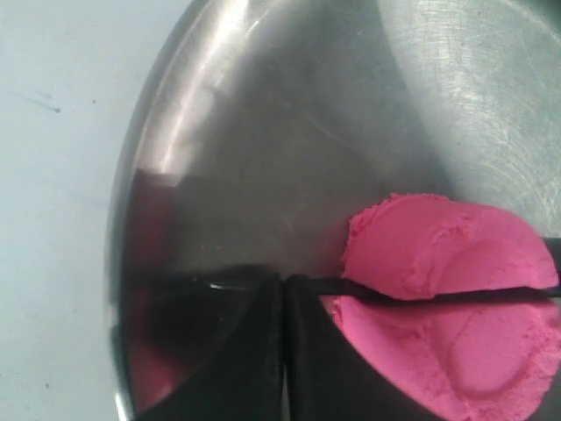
- Gripper needs to face the pink dough. What's the shift across and up/down?
- right 52 millimetres / down 15 millimetres
